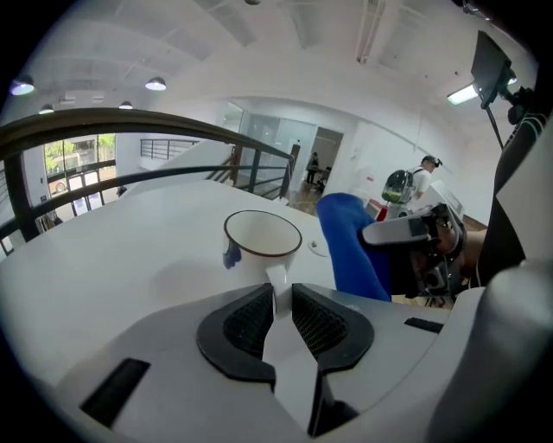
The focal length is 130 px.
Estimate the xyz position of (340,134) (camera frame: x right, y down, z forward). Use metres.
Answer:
(2.266, -3.304, 4.248)

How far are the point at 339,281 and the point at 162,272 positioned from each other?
0.797 ft

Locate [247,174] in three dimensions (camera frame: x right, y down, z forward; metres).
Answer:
(-1.071, -1.496, 4.026)

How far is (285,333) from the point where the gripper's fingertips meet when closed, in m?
0.096

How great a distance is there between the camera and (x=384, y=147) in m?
2.141

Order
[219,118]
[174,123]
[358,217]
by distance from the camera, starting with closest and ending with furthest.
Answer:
[358,217]
[174,123]
[219,118]

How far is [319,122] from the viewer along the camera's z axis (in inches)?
147.27

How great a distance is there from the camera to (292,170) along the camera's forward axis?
2828 mm

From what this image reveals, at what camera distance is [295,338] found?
134 millimetres

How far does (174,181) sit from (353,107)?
3708mm

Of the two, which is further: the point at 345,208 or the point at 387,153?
the point at 387,153

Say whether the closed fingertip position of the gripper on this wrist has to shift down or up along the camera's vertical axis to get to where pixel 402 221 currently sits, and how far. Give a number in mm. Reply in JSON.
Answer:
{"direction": "up", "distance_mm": 52}

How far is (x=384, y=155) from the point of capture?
2193 millimetres

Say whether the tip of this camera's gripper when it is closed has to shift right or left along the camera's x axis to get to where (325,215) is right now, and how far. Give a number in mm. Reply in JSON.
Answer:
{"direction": "right", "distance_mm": 48}

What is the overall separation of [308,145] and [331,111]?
207.6 cm

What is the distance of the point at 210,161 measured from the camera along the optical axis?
7.747 feet

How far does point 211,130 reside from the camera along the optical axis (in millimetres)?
572

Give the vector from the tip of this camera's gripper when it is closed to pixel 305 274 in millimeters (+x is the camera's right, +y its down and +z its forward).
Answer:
(38, 48, 124)

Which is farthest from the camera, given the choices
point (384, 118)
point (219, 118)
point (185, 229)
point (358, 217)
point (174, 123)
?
point (219, 118)

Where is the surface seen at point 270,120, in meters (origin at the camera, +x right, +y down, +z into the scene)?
(-0.413, -3.826, 4.295)

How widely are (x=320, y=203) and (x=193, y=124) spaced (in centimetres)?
68.9

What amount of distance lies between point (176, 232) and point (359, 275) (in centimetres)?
31.9

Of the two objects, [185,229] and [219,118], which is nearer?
[185,229]

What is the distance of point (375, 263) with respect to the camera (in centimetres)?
12.5

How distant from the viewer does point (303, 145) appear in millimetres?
4417

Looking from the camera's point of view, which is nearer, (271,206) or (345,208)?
(345,208)

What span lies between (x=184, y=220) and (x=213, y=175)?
2.808 meters
